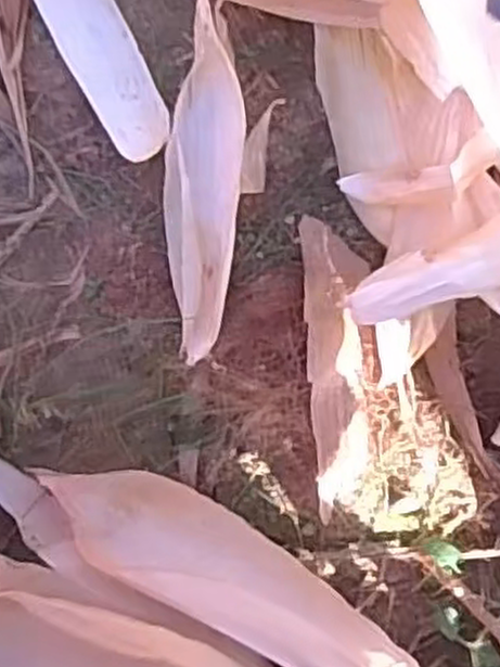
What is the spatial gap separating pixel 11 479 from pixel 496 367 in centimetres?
36.9

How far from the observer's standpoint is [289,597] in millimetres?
617

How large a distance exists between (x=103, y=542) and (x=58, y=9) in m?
0.383

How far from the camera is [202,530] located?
2.088ft

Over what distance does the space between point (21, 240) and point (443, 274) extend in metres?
0.301

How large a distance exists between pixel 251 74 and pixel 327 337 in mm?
199

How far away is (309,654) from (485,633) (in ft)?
0.480

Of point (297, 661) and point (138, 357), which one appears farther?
point (138, 357)

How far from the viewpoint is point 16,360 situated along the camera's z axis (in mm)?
615

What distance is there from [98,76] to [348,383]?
0.287 meters

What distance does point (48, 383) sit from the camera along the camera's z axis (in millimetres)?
629

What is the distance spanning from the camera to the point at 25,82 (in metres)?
0.591

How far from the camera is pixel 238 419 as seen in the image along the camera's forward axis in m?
0.607

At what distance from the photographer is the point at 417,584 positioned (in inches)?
25.78

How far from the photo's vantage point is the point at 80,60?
1.944 feet

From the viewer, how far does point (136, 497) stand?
2.079ft

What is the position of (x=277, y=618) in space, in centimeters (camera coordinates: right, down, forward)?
(1.9, 20.0, 59.0)

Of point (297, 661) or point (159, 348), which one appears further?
point (159, 348)

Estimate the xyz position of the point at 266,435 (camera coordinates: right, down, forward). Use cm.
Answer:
(1.2, 7.4, 61.2)

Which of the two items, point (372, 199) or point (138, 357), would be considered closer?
point (372, 199)

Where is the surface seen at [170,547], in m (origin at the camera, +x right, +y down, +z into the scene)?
(-0.058, 0.157, 0.620)
